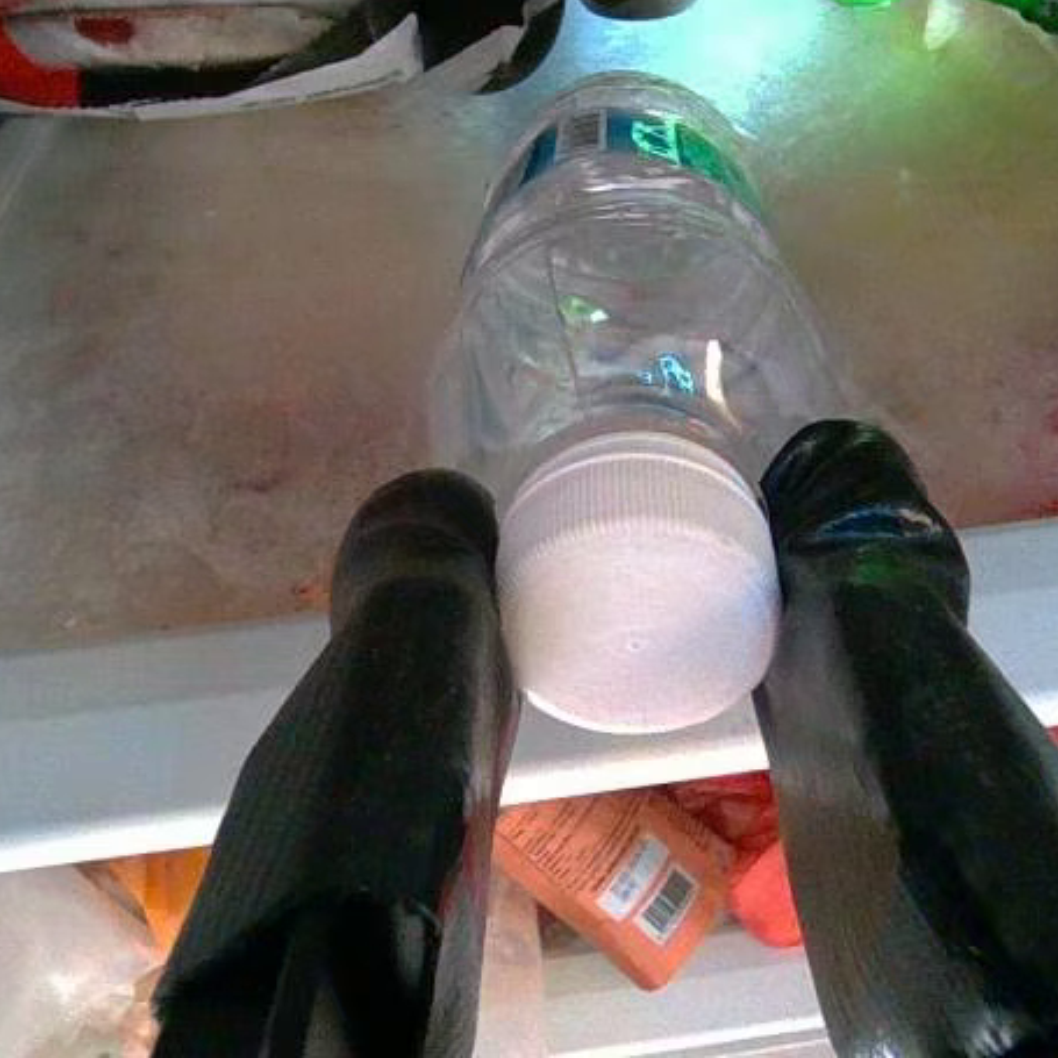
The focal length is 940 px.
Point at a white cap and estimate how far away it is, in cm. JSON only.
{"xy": [635, 545], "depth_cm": 8.6}
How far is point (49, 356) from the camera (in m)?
0.215
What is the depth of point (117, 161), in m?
0.277
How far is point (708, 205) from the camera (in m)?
0.148
